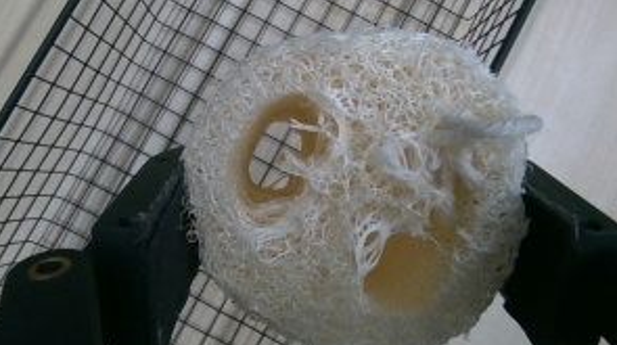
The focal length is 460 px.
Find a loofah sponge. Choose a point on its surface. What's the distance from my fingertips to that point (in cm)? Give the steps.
Where the fingertips would meet: at (333, 178), depth ≈ 11.4 cm
Loofah sponge: at (358, 247), depth ≈ 7.7 cm
Ahead = object depth − fingertip depth = 7.7 − 11.4 = -3.7 cm
Right of the fingertips ≈ 0.1 cm
Down from the fingertips ≈ 0.9 cm
Distance = √(ahead² + right² + down²) = √((-3.7)² + 0.1² + 0.9²) = 3.8 cm
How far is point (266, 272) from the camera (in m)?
0.079
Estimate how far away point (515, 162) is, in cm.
7.7
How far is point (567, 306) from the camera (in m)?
0.071
